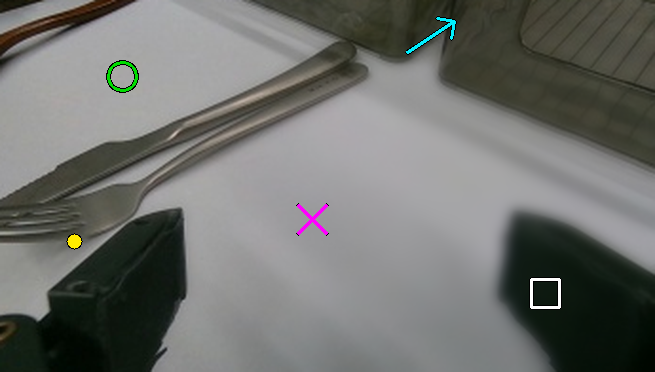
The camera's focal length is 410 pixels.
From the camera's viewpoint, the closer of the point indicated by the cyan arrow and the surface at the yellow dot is the surface at the yellow dot.
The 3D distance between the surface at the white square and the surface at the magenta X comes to 9.3 cm.
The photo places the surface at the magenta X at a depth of 16.2 cm.
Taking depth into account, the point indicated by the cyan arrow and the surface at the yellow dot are 18.9 cm apart.
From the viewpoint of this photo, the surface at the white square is 8.4 cm away.
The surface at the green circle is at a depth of 22.9 cm.
